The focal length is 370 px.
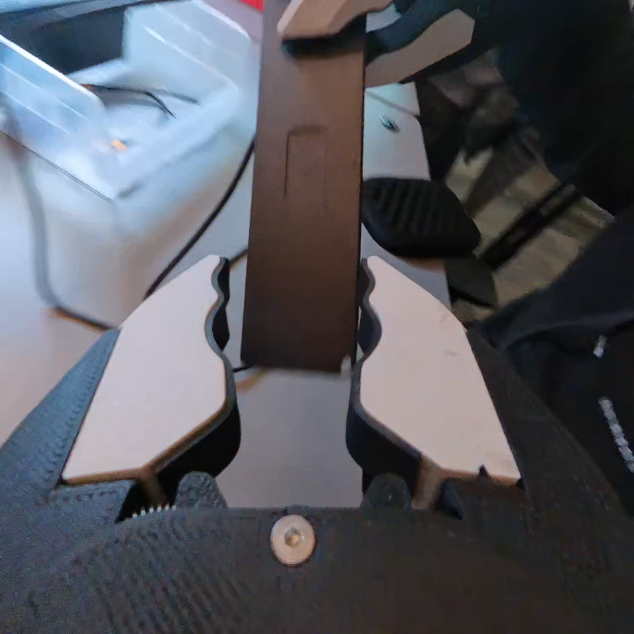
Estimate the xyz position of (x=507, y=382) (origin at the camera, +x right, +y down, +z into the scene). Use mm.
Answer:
(40, 13, 83)

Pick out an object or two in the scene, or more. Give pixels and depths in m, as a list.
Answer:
- black hub (305,188): 0.143 m

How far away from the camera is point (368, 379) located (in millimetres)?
81

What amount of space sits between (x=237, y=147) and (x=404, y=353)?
406 millimetres

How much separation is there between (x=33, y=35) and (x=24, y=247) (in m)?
0.199

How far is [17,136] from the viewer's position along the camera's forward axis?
0.297m

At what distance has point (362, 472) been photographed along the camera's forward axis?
11.26 inches

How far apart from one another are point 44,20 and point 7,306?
0.856 feet

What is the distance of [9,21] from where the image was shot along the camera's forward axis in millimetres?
266

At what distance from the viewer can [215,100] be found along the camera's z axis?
359 millimetres

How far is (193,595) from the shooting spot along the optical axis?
4.7cm

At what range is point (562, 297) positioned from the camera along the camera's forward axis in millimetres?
363

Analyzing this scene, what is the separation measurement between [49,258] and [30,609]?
288mm

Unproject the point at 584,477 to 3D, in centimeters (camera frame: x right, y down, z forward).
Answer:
(4.4, 2.6, 6.7)

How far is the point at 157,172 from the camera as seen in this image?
0.348 m
